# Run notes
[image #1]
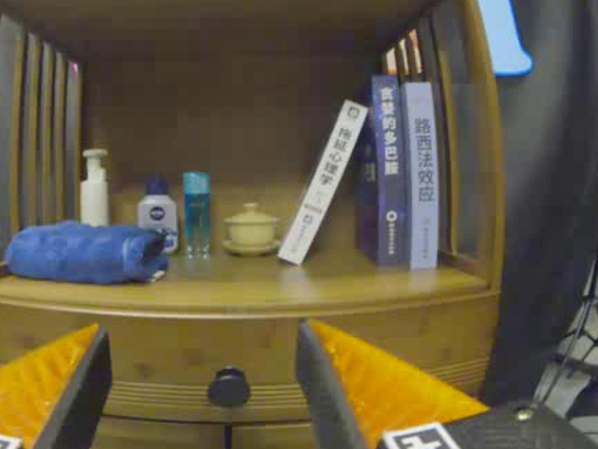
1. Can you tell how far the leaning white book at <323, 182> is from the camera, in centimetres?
59.2 cm
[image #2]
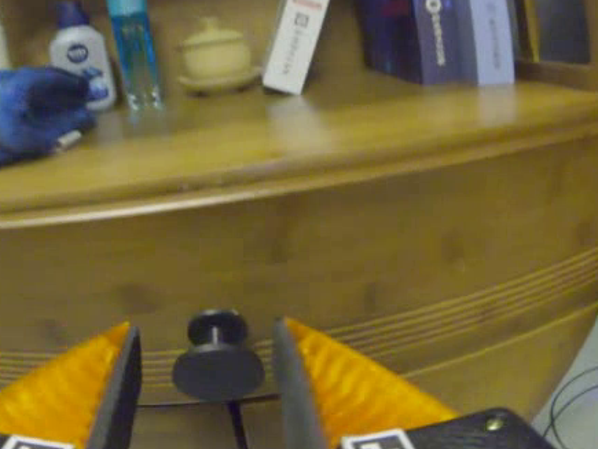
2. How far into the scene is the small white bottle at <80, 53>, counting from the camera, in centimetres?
39.0 cm
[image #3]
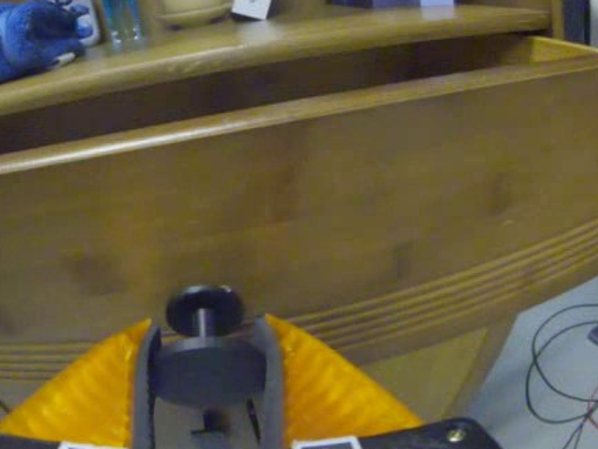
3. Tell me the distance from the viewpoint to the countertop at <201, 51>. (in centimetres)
22.3 cm
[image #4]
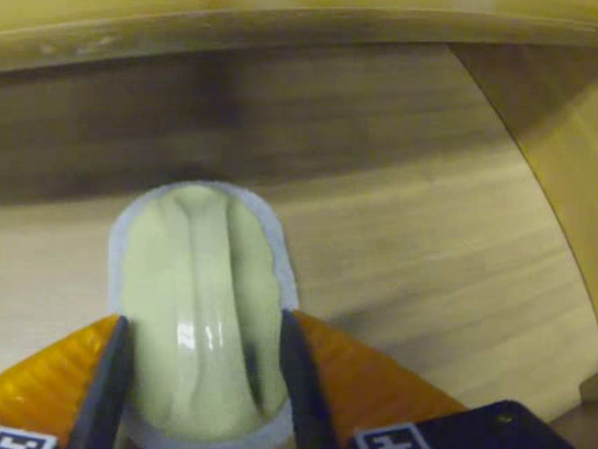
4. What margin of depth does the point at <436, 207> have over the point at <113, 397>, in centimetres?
11.6 cm
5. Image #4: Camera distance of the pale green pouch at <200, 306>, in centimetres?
13.9 cm
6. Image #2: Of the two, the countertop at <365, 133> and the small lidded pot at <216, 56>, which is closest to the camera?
the countertop
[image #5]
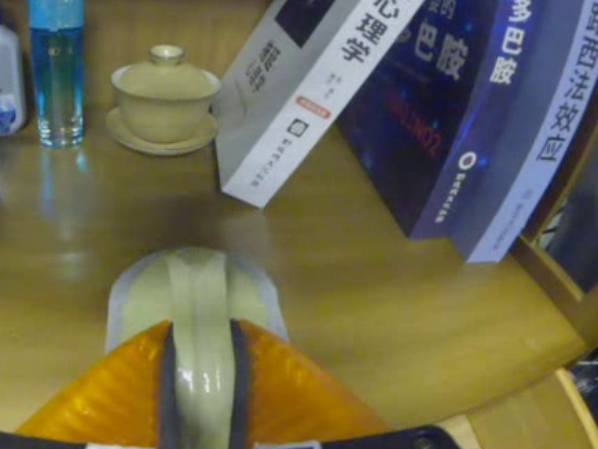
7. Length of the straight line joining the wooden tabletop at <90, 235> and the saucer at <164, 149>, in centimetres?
10.3 cm
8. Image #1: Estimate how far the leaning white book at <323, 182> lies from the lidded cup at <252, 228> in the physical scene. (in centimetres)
13.8 cm
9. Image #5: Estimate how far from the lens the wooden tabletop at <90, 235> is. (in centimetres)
24.3 cm
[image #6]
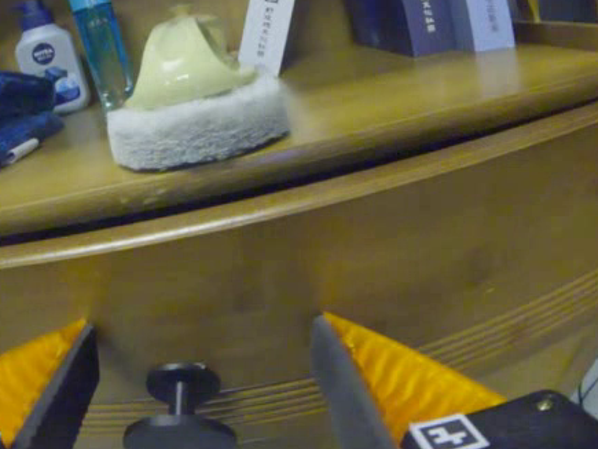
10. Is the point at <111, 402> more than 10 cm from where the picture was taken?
yes
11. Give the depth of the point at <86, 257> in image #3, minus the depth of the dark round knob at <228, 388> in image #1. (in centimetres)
-22.7 cm
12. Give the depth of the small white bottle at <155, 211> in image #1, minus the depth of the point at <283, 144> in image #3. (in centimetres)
53.4 cm
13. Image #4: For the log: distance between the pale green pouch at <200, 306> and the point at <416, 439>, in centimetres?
8.5 cm
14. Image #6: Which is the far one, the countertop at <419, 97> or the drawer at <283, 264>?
the countertop
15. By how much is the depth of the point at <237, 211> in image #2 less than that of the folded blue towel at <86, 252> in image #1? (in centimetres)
25.8 cm
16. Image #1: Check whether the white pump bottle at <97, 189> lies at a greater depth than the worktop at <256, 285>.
yes
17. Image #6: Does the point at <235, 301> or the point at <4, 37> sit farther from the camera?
the point at <4, 37>
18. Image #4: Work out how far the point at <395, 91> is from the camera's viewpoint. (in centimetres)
26.3 cm
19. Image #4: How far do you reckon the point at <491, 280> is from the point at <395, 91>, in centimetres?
14.0 cm
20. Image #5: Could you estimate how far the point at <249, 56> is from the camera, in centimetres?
35.0 cm
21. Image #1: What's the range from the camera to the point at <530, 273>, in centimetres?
98.0 cm
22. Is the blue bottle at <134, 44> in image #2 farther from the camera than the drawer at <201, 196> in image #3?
yes
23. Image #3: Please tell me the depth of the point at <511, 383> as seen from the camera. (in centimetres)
83.0 cm
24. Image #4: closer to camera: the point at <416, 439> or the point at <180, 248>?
the point at <416, 439>
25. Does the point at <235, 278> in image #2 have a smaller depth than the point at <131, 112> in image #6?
no
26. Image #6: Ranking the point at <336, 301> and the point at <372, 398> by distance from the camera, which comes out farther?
the point at <336, 301>
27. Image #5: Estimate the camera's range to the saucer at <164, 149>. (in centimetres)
31.2 cm
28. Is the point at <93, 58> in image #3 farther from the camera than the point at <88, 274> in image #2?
yes
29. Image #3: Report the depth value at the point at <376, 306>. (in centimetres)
18.4 cm
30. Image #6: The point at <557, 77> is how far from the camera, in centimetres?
17.8 cm
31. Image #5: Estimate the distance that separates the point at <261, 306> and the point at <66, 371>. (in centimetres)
9.6 cm
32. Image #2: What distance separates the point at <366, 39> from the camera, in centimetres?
45.7 cm
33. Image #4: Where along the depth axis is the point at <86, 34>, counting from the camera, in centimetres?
9.2 cm
